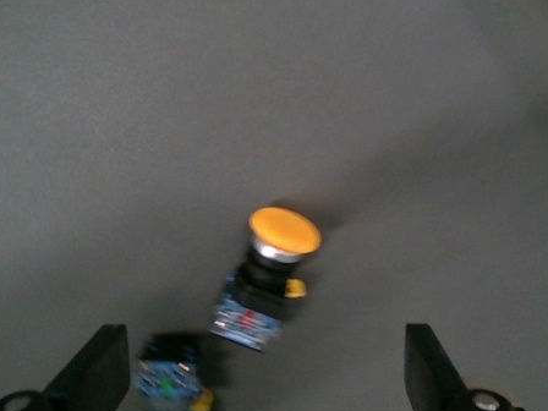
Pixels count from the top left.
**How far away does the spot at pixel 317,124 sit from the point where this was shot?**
257 millimetres

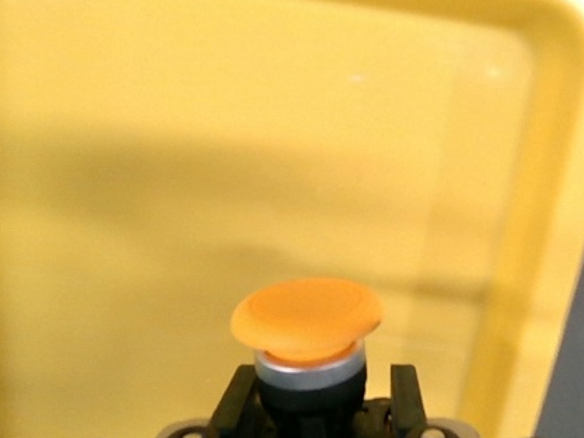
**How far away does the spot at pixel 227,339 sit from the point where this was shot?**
249 millimetres

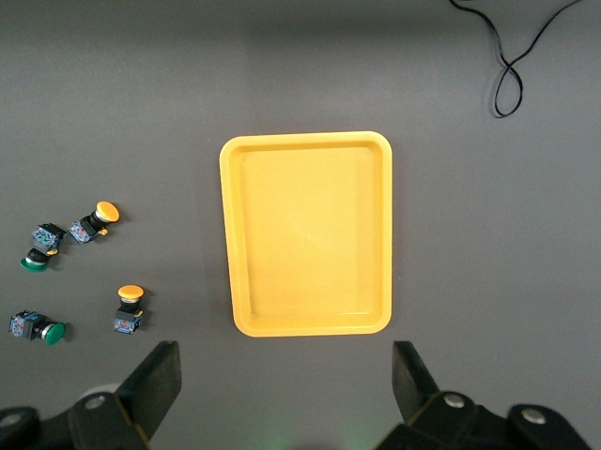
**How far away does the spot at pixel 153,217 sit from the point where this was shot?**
613 millimetres

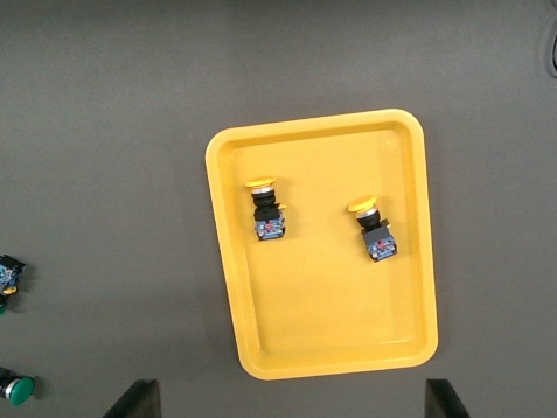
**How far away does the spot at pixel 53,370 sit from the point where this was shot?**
671 millimetres

